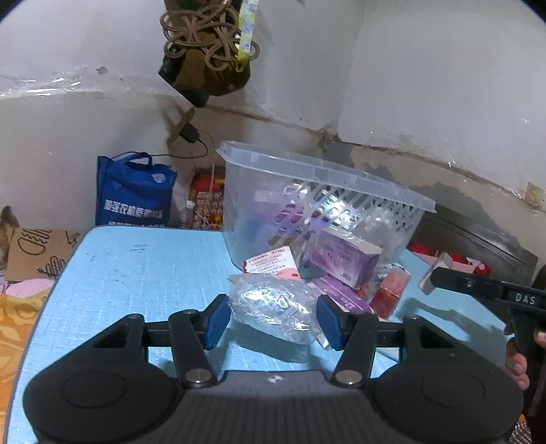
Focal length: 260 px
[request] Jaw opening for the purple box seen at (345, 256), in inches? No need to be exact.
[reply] 2 in
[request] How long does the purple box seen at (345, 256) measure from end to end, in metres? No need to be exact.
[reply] 0.06 m
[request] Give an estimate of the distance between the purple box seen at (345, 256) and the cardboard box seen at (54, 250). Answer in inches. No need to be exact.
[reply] 34 in
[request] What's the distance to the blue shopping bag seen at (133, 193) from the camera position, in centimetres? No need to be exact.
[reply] 67 cm
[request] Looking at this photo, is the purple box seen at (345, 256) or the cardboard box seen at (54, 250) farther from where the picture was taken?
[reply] The cardboard box
